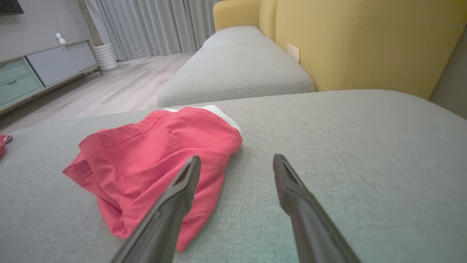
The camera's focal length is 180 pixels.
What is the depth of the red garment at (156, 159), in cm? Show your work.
True span: about 15.1 cm
Opposite edges: (112, 233), (187, 107)
Apparent span = sqrt((187 - 112)^2 + (233 - 107)^2) = 147 px
Distance = focal length * true span / apparent span = 180 * 15.1 / 147 = 18.5 cm
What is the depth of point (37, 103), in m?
1.904
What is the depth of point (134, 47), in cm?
337.5
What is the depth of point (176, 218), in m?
0.075
